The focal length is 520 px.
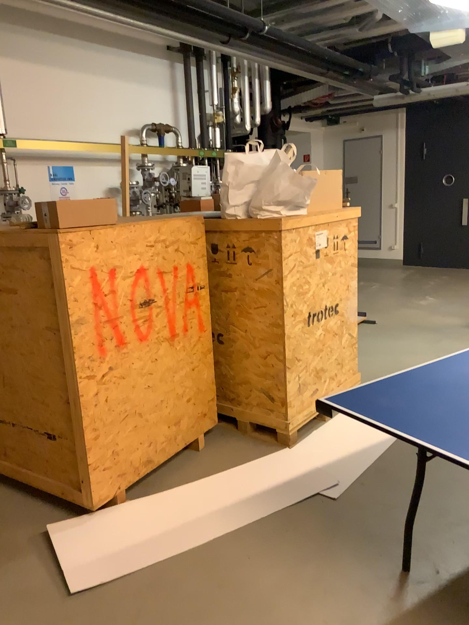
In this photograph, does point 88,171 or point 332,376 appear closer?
point 332,376

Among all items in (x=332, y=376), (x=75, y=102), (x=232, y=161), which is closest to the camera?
(x=232, y=161)

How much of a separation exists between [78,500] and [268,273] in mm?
1557

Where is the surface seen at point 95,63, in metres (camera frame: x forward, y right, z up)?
(4.34, -1.15, 2.02)

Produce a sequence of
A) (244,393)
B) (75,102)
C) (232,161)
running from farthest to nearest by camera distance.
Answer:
(75,102) → (244,393) → (232,161)

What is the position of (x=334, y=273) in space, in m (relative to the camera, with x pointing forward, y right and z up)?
(3.44, 0.67, 0.21)

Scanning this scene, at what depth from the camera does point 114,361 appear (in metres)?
2.51

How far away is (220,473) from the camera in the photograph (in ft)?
9.41

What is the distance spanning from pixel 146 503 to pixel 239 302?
1252 millimetres

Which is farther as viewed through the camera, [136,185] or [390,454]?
[136,185]

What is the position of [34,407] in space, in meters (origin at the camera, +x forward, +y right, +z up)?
(2.61, -1.00, -0.51)

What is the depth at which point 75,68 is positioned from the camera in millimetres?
4184

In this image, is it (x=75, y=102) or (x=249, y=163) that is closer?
(x=249, y=163)

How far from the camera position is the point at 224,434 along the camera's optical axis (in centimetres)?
337

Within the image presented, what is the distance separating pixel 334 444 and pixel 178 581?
134 centimetres

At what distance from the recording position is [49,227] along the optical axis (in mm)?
2254

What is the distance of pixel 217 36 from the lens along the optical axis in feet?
14.7

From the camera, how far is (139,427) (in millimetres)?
2697

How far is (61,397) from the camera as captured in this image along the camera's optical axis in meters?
2.46

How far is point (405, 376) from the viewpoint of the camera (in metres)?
2.14

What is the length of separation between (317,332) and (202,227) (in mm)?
984

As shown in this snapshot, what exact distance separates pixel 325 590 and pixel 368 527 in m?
0.45

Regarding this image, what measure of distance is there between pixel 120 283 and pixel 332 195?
1.45 m
